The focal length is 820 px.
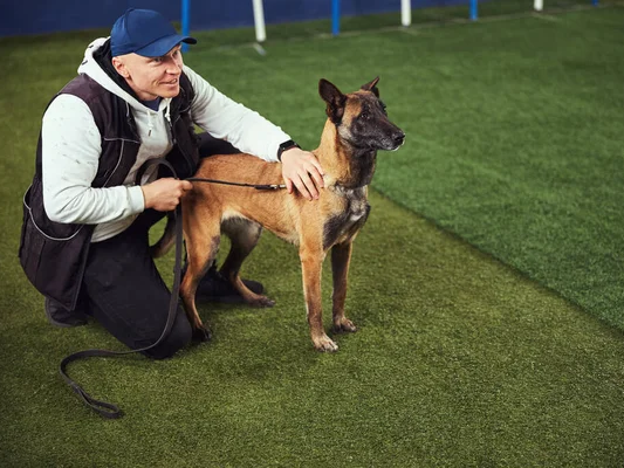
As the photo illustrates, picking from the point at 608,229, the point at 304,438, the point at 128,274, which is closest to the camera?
the point at 304,438

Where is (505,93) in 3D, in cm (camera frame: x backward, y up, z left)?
(-597, 103, -140)

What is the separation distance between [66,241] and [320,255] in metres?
0.89

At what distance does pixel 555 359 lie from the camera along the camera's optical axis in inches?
115

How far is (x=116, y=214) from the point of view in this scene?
2.74 m

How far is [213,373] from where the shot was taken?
2.86 meters

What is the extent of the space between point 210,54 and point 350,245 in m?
4.42

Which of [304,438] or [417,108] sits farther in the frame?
[417,108]

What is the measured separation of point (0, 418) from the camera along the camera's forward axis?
104 inches

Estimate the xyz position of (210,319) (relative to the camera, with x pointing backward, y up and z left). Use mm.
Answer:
(-3223, -336, 397)

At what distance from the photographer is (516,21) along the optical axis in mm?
7987

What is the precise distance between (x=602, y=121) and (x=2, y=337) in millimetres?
3970

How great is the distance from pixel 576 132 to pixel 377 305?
2.53 metres

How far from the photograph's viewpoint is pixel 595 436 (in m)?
2.50

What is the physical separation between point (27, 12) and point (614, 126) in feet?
17.4

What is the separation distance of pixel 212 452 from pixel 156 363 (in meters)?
0.58

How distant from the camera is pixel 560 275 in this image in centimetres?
349

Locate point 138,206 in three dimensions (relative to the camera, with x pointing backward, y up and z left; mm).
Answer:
(-2764, 92, 578)

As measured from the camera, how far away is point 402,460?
2.41m

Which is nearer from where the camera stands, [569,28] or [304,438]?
[304,438]

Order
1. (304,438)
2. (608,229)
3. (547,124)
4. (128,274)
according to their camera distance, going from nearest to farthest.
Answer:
1. (304,438)
2. (128,274)
3. (608,229)
4. (547,124)

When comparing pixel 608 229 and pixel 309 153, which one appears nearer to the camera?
pixel 309 153

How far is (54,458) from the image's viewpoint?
2453 mm
